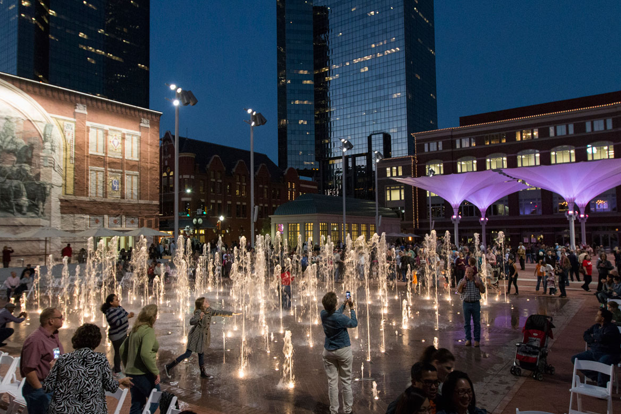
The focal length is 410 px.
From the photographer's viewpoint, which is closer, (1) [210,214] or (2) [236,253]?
(2) [236,253]

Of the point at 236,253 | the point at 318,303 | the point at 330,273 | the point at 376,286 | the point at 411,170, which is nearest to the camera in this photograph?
the point at 318,303

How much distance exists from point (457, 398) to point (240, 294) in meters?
15.5

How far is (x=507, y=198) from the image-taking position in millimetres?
57411

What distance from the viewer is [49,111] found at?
31.9 metres

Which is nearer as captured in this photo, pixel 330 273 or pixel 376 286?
pixel 376 286

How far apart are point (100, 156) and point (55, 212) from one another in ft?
19.7

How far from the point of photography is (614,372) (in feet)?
20.8

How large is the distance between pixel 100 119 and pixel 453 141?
47.7 meters

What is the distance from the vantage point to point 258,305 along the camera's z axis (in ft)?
49.1

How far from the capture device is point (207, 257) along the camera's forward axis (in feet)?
107

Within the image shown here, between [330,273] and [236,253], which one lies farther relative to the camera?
[236,253]

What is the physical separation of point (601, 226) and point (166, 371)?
57.0 meters

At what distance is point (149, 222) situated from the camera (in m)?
38.5

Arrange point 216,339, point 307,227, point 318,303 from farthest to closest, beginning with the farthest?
1. point 307,227
2. point 318,303
3. point 216,339

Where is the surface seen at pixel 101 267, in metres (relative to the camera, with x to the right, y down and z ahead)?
(-14.50, 4.19, 28.43)

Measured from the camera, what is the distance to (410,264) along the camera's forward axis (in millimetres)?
20739

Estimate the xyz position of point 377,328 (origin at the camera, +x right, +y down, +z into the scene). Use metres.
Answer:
(1.82, 3.30, 11.14)

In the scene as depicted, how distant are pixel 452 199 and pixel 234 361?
1161 inches

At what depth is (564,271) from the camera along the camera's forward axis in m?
16.3

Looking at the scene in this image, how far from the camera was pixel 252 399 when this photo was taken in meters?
6.27

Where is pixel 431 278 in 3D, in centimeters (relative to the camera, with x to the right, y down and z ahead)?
(638, 377, 2163)

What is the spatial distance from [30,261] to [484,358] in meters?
32.3
